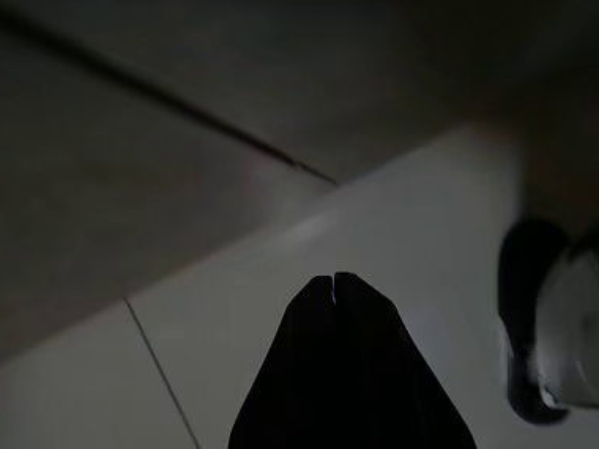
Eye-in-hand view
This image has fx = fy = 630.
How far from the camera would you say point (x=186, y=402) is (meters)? ~0.691 m
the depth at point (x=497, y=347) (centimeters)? ~63.0 cm
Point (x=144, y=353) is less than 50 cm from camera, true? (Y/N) N
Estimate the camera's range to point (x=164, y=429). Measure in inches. ~27.5 in
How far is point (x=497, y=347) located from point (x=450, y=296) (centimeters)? ~6.8 cm
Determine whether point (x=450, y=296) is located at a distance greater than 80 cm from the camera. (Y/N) N
